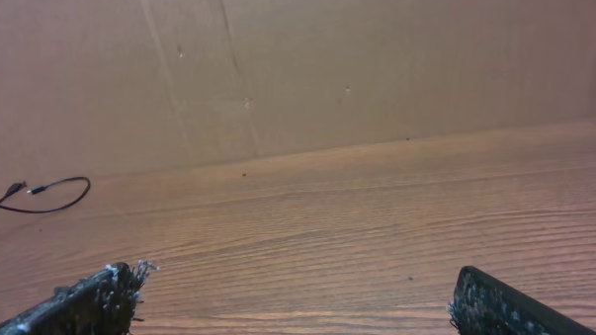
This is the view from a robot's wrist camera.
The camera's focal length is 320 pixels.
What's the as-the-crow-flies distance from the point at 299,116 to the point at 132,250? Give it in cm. 35.7 cm.
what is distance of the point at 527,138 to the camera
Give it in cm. 51.9 cm.
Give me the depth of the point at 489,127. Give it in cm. 58.2 cm.
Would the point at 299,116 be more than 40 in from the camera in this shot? No.
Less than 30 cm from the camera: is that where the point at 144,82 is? No.
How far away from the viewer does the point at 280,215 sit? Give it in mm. 455 mm.
